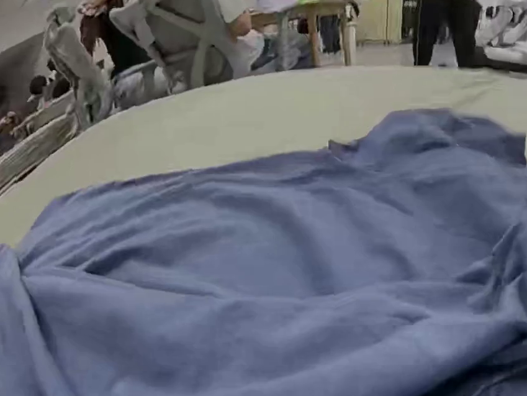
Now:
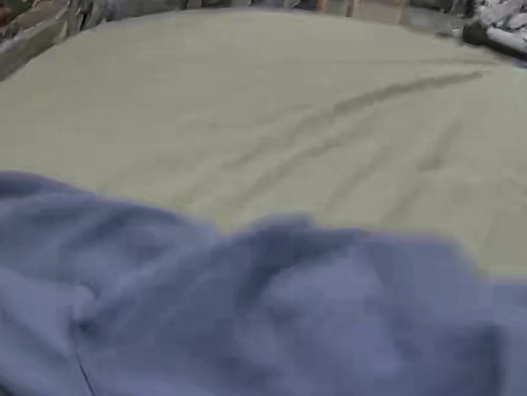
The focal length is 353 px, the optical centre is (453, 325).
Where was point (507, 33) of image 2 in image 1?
[504, 50]
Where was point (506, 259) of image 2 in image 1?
out of view
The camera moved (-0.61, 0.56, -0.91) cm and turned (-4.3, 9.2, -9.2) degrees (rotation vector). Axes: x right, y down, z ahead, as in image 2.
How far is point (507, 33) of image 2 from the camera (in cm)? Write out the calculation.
Match in image 1: (504, 50)
Lens distortion: too large to triangulate
Depth ≈ 269.0 cm
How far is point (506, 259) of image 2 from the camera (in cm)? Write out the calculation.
Match in image 1: out of view, so can't triangulate
Depth ≈ 22.2 cm
